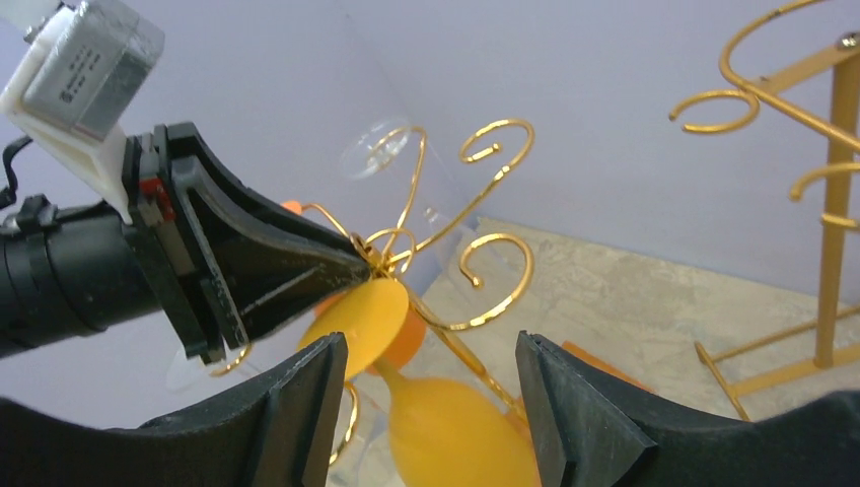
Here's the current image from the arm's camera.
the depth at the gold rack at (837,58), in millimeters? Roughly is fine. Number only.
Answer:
184
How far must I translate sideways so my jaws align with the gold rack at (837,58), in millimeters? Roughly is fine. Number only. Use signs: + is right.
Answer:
172
